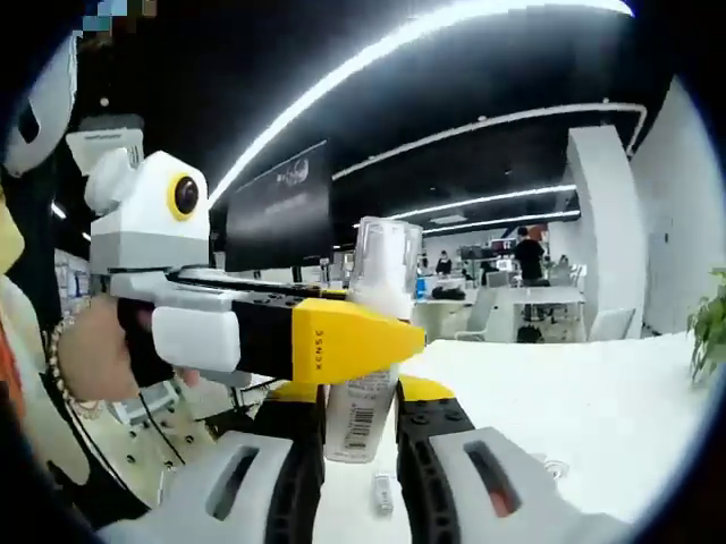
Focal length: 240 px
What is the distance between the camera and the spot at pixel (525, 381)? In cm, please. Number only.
60.6

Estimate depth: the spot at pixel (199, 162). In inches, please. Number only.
94.3

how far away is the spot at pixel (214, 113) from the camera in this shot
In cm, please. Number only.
167.7

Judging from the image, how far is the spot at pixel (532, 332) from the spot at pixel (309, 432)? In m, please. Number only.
3.344

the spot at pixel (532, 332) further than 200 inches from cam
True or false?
false

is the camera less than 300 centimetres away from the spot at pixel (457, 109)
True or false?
true

